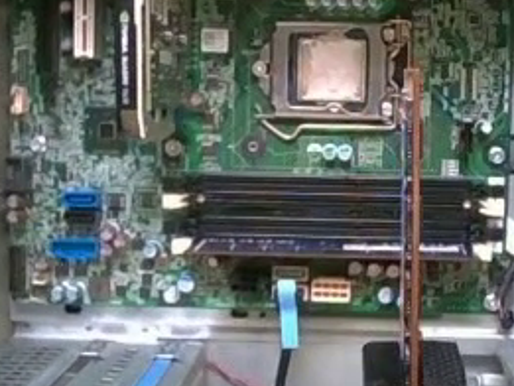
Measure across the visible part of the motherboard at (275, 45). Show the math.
Physical span ≈ 24.3 cm
Edges: (12, 37), (510, 54)
Span in pixels = sqrt((510 - 12)^2 + (54 - 37)^2) = 498 px
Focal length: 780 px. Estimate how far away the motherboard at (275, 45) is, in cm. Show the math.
Distance from the camera = focal length * physical span / span in pixels = 780 * 24.3 / 498 = 38.1 cm
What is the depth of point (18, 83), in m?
0.379
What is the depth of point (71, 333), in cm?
39.5
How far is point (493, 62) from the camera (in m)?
0.378
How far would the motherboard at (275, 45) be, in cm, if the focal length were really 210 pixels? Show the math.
Distance from the camera = focal length * physical span / span in pixels = 210 * 24.3 / 498 = 10.2 cm
